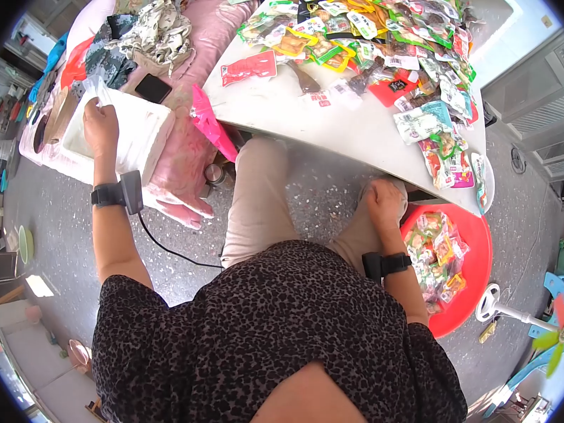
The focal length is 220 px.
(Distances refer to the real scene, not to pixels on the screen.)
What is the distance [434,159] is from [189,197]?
26.63 inches

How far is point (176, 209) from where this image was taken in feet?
2.037

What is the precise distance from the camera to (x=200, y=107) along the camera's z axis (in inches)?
17.28

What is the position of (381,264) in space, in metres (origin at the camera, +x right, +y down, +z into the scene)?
(0.197, 0.106, 0.389)

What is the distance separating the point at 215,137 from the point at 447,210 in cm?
109.2

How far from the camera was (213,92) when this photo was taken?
43.9 cm

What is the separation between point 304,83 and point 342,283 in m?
0.403

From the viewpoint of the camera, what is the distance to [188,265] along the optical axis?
89.2 centimetres

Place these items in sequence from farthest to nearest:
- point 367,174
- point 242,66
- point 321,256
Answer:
point 367,174 > point 242,66 > point 321,256

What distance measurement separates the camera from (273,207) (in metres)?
0.468

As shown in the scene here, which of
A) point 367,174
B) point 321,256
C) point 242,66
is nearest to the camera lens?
point 321,256

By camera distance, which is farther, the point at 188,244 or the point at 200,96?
the point at 188,244

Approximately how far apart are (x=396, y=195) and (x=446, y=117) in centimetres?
26.1

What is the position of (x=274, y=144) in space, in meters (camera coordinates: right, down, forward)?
(-0.017, -0.152, 0.471)

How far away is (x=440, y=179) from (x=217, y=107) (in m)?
0.538

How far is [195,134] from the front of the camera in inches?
22.30

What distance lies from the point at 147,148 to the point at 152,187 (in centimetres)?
10.5

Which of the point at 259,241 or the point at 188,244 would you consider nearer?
the point at 259,241

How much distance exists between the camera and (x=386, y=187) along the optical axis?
0.397 meters

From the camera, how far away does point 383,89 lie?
0.405m

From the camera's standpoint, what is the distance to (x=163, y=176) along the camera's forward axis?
499 millimetres

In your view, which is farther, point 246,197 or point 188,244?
point 188,244

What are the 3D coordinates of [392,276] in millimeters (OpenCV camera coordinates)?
(214, 127, 367)
